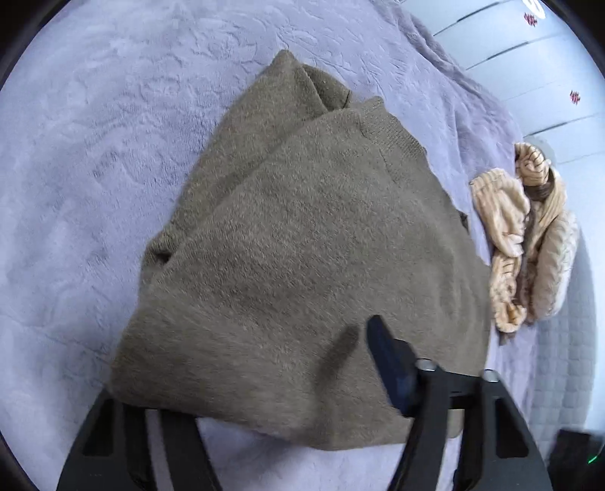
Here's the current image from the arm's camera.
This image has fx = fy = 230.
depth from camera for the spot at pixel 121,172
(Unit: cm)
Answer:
about 8.5 centimetres
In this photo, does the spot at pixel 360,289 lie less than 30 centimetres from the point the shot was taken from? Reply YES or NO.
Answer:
YES
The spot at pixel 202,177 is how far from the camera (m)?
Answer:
about 0.104 metres
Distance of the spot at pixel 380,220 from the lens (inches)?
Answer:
about 5.9 inches
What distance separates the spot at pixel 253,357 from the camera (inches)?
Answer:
about 3.8 inches
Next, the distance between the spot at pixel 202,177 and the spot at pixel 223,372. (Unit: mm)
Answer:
about 92 millimetres
